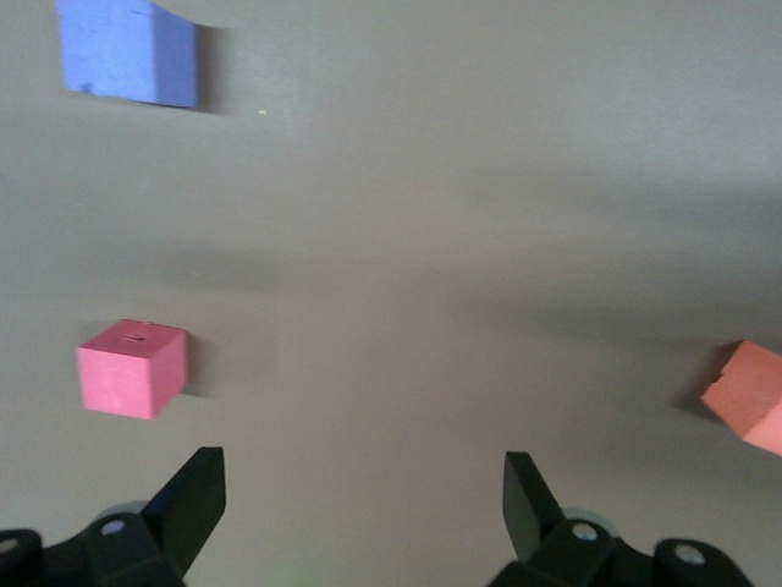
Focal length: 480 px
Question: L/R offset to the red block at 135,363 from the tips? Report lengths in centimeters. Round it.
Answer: Left 20 cm.

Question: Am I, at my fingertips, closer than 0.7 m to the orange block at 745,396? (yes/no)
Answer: Yes.

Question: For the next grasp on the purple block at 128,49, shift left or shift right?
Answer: Left.

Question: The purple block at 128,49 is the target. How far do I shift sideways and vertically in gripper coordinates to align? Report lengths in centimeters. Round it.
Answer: Left 16 cm, up 21 cm.

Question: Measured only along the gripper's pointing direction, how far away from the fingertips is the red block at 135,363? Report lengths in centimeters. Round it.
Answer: 22 cm.

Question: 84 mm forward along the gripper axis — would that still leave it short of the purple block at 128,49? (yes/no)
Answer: Yes.

